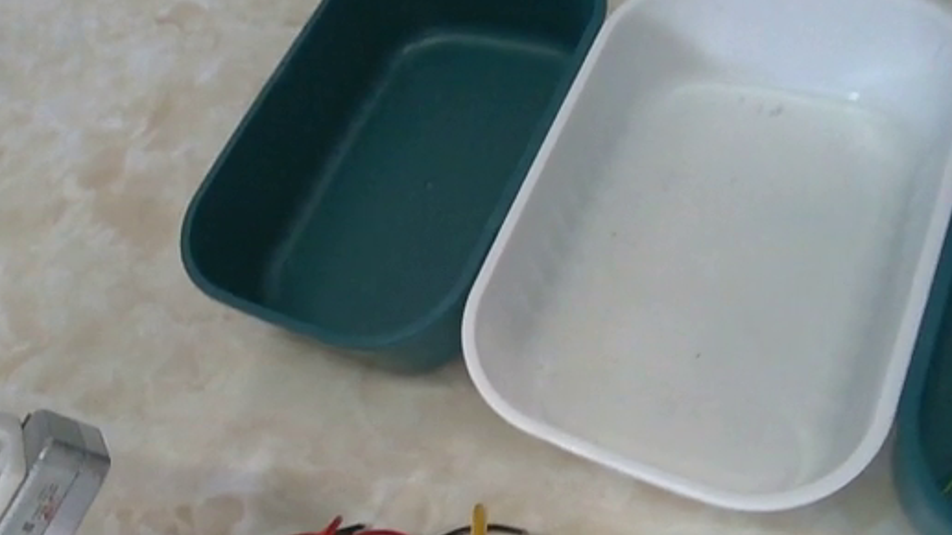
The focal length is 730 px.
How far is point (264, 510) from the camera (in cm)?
36.2
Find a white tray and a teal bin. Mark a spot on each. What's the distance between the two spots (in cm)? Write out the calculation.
White tray: pixel (696, 303), depth ≈ 34.6 cm
Teal bin: pixel (344, 220), depth ≈ 42.2 cm
Gap in the image plane ≈ 18.8 cm
Depth gap = 42.2 - 34.6 = 7.6 cm
Total distance = √(gap in the image plane² + depth gap²) = √(18.8² + 7.6²) = 20.3 cm
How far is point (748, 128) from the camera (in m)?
0.38
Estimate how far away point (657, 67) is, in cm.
38.4
